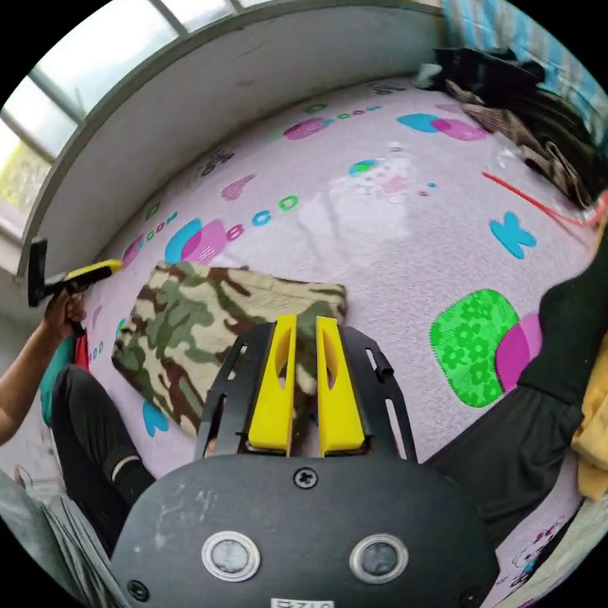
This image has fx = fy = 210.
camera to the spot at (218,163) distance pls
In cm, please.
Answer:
61.9 centimetres.
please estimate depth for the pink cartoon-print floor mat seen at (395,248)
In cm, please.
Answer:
29.5 centimetres or so.
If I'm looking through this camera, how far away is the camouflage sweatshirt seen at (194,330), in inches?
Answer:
It's 12.6 inches away.
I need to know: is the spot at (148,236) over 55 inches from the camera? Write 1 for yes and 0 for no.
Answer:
0
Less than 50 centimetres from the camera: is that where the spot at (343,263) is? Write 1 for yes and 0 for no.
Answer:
1
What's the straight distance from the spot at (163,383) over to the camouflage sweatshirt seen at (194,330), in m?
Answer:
The distance is about 0.120 metres.
